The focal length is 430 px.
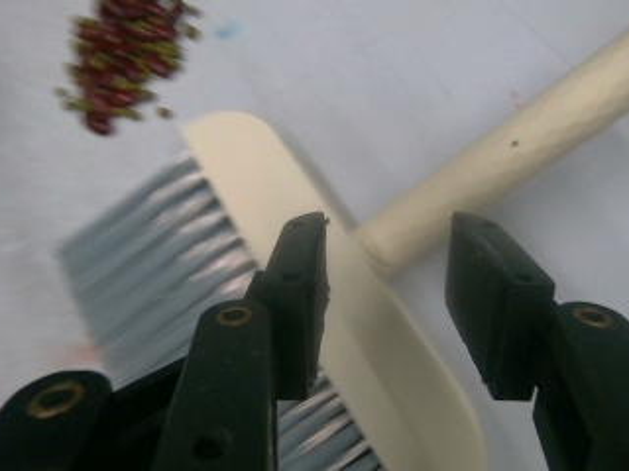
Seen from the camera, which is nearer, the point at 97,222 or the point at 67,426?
the point at 67,426

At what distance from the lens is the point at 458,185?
0.14 meters

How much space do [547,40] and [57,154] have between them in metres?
0.23

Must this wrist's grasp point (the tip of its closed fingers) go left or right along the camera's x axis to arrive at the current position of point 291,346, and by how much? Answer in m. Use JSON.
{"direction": "left", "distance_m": 0.023}

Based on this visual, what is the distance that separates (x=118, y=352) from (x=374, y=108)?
0.461ft

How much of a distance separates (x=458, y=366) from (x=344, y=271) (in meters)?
0.05

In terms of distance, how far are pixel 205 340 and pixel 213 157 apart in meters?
0.10

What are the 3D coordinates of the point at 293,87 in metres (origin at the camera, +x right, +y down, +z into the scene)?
(-0.009, -0.067, 0.194)

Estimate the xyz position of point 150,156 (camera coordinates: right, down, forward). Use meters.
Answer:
(-0.069, -0.034, 0.189)

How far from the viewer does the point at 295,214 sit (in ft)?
0.48

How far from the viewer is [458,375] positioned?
14.6 centimetres

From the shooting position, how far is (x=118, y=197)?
0.603ft

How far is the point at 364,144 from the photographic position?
18.1 centimetres

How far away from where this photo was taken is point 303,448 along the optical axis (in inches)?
5.51

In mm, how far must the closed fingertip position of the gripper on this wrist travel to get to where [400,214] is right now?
37

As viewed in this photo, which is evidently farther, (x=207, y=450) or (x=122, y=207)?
(x=122, y=207)

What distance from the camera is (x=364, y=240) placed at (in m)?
0.15

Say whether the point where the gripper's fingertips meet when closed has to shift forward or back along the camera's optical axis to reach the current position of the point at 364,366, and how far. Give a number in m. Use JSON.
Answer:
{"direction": "forward", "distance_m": 0.021}

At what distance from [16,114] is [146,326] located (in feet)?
0.39

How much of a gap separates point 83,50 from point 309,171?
0.13m

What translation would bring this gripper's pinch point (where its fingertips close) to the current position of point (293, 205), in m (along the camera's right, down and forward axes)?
(-0.026, -0.017, 0.038)

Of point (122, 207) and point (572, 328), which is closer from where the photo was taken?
point (572, 328)

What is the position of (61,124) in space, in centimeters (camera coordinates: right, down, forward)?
(-11.1, -4.9, 19.8)

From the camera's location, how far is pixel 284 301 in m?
0.08

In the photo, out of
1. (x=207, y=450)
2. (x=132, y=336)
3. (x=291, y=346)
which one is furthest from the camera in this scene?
(x=132, y=336)

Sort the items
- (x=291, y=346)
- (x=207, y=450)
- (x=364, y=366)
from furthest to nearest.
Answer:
(x=364, y=366), (x=291, y=346), (x=207, y=450)

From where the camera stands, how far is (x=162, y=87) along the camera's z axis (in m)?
0.20
